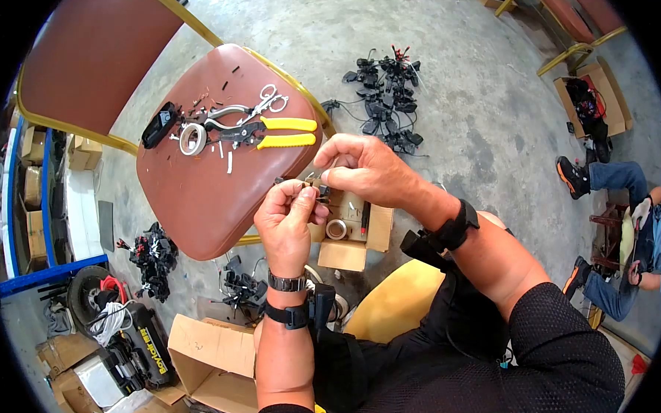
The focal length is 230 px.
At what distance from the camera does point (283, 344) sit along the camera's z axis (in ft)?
0.888

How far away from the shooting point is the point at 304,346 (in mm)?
287

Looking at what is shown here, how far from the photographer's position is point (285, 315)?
0.276 m

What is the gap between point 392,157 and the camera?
249 mm

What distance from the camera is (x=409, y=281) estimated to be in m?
0.519

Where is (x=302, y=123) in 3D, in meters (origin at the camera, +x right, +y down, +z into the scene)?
(-0.044, -0.129, 0.336)

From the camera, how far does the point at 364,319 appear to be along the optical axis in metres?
0.502

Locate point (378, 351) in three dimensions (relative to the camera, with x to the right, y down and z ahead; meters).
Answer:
(0.109, 0.326, 0.432)

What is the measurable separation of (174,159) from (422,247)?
0.481 m

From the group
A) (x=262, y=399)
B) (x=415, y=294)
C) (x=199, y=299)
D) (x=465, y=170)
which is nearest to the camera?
(x=262, y=399)

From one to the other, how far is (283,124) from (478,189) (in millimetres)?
751

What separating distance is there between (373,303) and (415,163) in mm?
519

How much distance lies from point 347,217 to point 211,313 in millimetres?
775

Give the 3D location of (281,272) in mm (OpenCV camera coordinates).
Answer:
(-61, 81, 269)

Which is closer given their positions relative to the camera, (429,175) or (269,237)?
(269,237)

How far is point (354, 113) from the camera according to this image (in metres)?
0.784

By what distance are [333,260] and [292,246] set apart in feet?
1.419

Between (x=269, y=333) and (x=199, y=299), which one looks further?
(x=199, y=299)

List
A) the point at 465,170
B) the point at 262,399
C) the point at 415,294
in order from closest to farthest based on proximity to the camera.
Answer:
the point at 262,399 < the point at 415,294 < the point at 465,170

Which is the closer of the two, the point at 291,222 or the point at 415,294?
the point at 291,222

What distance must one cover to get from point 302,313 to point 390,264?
1.796ft

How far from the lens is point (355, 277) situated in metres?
0.791

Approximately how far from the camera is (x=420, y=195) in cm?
24.6
